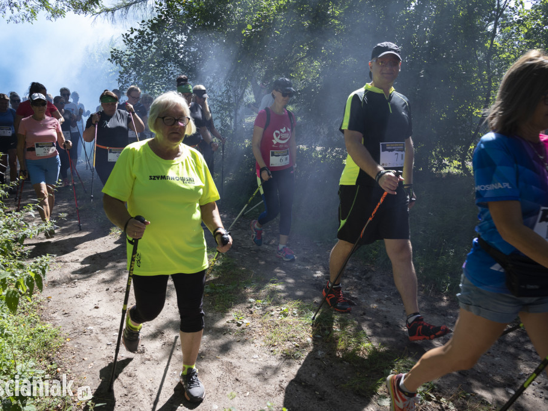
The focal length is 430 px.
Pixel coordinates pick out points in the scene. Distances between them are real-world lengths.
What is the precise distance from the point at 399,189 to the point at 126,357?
276 centimetres

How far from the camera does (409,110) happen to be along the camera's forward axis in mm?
4042

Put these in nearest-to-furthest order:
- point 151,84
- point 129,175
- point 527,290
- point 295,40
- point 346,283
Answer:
point 527,290, point 129,175, point 346,283, point 295,40, point 151,84

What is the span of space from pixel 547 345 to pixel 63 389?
120 inches

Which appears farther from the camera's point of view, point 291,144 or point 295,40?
point 295,40

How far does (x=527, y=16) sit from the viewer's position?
7.79 meters

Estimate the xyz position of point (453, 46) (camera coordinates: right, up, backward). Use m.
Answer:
(3.30, 2.91, -7.86)

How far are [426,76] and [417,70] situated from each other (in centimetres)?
20

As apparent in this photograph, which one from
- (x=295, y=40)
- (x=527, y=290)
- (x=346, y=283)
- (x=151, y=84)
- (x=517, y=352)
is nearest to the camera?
(x=527, y=290)

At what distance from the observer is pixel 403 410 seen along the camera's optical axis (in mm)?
2707

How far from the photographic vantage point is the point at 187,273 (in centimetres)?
291

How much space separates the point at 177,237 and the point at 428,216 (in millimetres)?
5523

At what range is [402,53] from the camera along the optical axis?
26.3 ft

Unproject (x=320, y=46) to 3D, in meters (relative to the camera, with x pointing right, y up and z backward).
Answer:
(0.95, 3.22, -8.65)

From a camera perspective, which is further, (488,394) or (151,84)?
(151,84)

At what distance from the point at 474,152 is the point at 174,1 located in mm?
10819

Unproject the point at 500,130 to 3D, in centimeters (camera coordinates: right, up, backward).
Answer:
(116, 38, -221)

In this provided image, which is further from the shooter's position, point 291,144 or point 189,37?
point 189,37

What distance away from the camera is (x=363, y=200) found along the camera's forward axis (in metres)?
3.92

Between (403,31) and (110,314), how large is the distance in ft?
22.7

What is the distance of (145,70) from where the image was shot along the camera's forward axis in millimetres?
13004

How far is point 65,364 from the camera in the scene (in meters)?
3.38

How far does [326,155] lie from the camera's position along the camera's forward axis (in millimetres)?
8865
